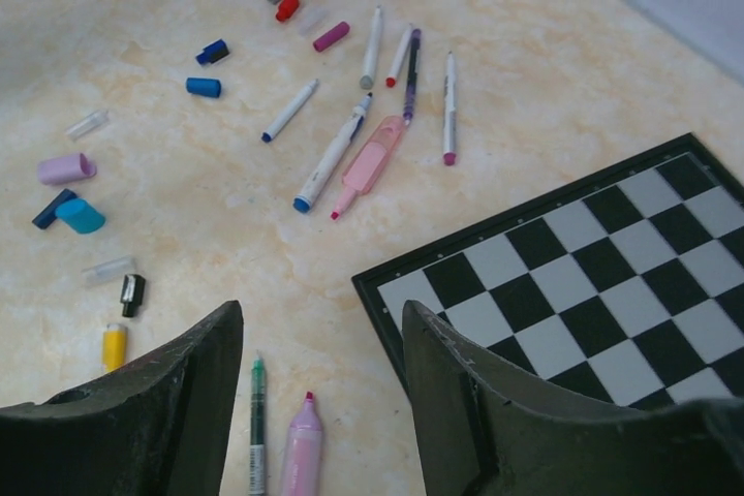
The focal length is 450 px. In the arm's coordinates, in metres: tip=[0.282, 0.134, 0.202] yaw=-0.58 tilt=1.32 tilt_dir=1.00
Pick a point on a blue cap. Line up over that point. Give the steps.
Blue cap: pixel (74, 211)
Where the gripper would land: (334, 395)
Gap right in the image ≈ -0.209 m
Gap up in the image ≈ 0.138 m
Image right, in the arm's axes = (cos(yaw), sin(yaw)) = (cos(-0.58), sin(-0.58)) = (0.836, -0.548)
Image up, in the arm's axes = (-sin(yaw), cos(yaw)) = (0.548, 0.836)
Move = gap right × image right + gap up × image up = -0.209 × (0.836, -0.548) + 0.138 × (0.548, 0.836) = (-0.099, 0.230) m
New position = tip + move = (0.282, 0.134) + (-0.099, 0.230) = (0.183, 0.364) m
Length of the move = √((-0.099)² + 0.230²) = 0.250 m
Lined up before moving (within 0.02 m)? 0.250 ≥ 0.02, so no
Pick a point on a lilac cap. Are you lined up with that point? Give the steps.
Lilac cap: pixel (65, 169)
Where the gripper would land: (334, 395)
Gap right in the image ≈ -0.235 m
Gap up in the image ≈ 0.188 m
Image right, in the arm's axes = (cos(yaw), sin(yaw)) = (cos(-0.58), sin(-0.58)) = (0.836, -0.548)
Image up, in the arm's axes = (-sin(yaw), cos(yaw)) = (0.548, 0.836)
Move = gap right × image right + gap up × image up = -0.235 × (0.836, -0.548) + 0.188 × (0.548, 0.836) = (-0.093, 0.286) m
New position = tip + move = (0.282, 0.134) + (-0.093, 0.286) = (0.189, 0.420) m
Length of the move = √((-0.093)² + 0.286²) = 0.301 m
Lined up (within 0.02 m)? 0.301 ≥ 0.02, so no
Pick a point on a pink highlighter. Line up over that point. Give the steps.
Pink highlighter: pixel (372, 159)
Where the gripper would land: (334, 395)
Gap right in the image ≈ 0.033 m
Gap up in the image ≈ 0.192 m
Image right, in the arm's axes = (cos(yaw), sin(yaw)) = (cos(-0.58), sin(-0.58)) = (0.836, -0.548)
Image up, in the arm's axes = (-sin(yaw), cos(yaw)) = (0.548, 0.836)
Move = gap right × image right + gap up × image up = 0.033 × (0.836, -0.548) + 0.192 × (0.548, 0.836) = (0.133, 0.142) m
New position = tip + move = (0.282, 0.134) + (0.133, 0.142) = (0.415, 0.276) m
Length of the move = √(0.133² + 0.142²) = 0.195 m
Lined up before moving (within 0.02 m)? 0.195 ≥ 0.02, so no
